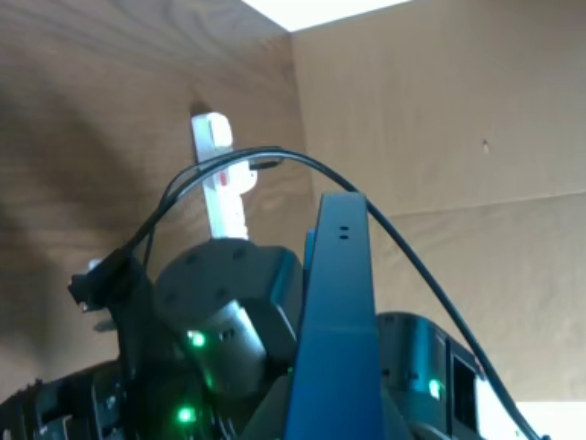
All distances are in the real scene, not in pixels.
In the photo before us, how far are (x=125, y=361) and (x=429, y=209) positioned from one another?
767 millimetres

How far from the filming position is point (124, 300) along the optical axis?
31.1cm

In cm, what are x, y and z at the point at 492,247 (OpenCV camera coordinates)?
(38.4, 5.3, 92.2)

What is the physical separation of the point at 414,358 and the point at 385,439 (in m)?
0.198

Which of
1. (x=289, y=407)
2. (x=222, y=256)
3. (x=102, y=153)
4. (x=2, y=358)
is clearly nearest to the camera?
(x=289, y=407)

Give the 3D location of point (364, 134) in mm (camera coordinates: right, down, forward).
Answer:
(147, -172, 998)

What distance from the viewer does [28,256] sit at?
40.3cm

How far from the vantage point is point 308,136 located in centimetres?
104.5

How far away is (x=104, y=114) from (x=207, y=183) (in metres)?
0.173

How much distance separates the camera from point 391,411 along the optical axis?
0.074m

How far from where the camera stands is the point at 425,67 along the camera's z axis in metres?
0.934

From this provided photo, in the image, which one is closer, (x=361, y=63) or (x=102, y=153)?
(x=102, y=153)

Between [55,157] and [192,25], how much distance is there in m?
0.332

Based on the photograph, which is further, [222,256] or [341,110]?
[341,110]

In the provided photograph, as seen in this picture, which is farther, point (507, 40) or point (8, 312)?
point (507, 40)

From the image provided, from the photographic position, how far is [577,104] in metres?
0.834

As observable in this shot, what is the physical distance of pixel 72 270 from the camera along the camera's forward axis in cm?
44.4

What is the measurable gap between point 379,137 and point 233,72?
0.338m

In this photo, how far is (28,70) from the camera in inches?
16.82

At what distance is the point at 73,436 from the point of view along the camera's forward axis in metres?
0.271

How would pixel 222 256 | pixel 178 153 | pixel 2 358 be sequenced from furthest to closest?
1. pixel 178 153
2. pixel 2 358
3. pixel 222 256

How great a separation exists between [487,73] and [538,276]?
0.390 m

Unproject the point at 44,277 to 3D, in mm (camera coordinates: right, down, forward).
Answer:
(-200, 47, 416)
